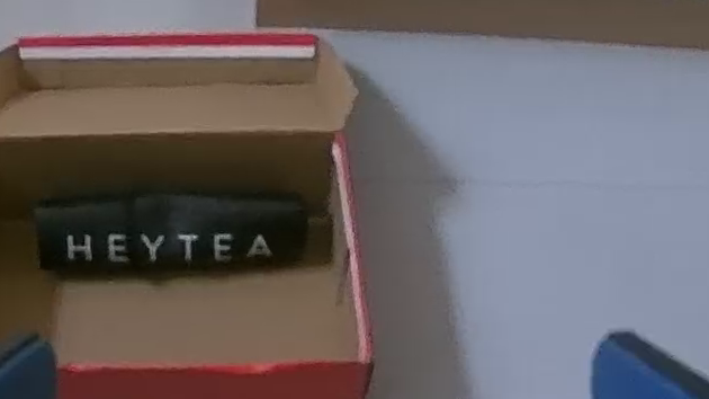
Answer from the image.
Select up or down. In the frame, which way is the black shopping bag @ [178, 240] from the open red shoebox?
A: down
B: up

B

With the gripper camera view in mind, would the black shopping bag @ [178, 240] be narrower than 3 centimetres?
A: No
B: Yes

A

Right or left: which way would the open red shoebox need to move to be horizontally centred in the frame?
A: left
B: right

B

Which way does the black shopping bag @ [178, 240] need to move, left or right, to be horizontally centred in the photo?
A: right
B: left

A

